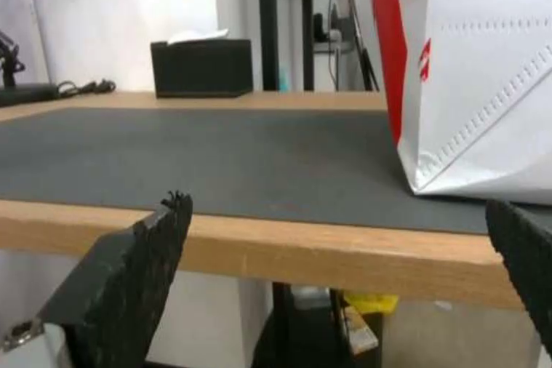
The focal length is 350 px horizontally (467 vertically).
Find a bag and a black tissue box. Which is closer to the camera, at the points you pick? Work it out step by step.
Bag: at (520, 51), depth ~ 22.2 cm
Black tissue box: at (212, 67), depth ~ 77.6 cm
Compare the depths: 22.2 < 77.6
Answer: bag
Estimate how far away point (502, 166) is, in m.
0.235
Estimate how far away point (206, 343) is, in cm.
117.5
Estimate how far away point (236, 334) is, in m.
1.143
